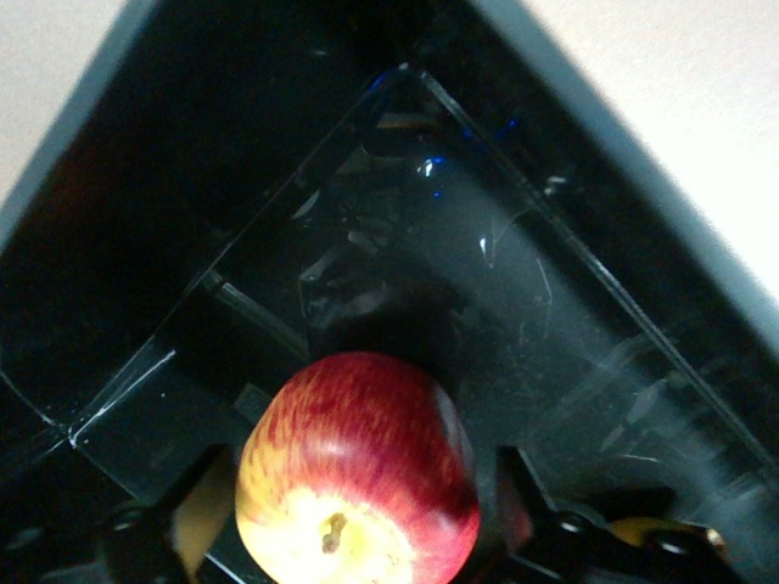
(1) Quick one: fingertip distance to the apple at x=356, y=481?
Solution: 2.0 in
